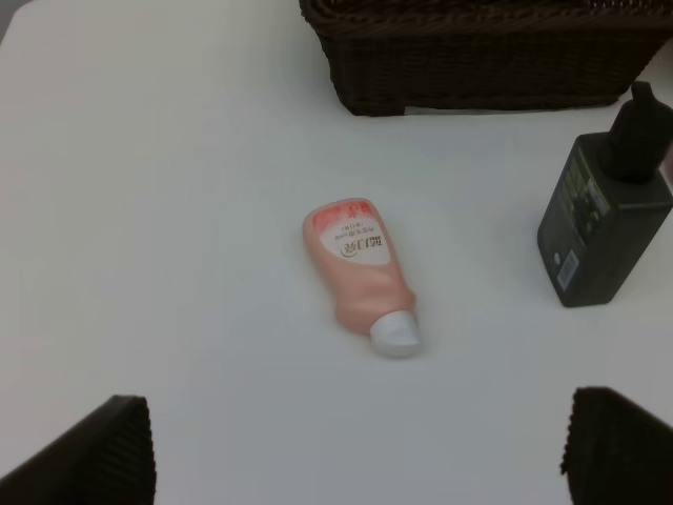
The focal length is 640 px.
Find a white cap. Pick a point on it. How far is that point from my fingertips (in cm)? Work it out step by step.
Where the fingertips would meet: at (359, 413), depth ~ 12.4 cm
White cap: at (396, 335), depth ~ 37.9 cm
Ahead = object depth - fingertip depth = 37.9 - 12.4 = 25.5 cm
Right of the fingertips ~ 2.9 cm
Down from the fingertips ~ 1.6 cm
Straight-line distance = sqrt(ahead**2 + right**2 + down**2) = sqrt(25.5**2 + 2.9**2 + 1.6**2) = 25.7 cm
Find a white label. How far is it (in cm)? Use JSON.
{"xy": [357, 242], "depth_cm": 41.4}
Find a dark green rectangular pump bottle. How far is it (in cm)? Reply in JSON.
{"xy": [602, 223], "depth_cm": 35.6}
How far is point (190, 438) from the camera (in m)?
0.365
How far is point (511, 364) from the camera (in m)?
0.397
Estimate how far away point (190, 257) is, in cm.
44.0
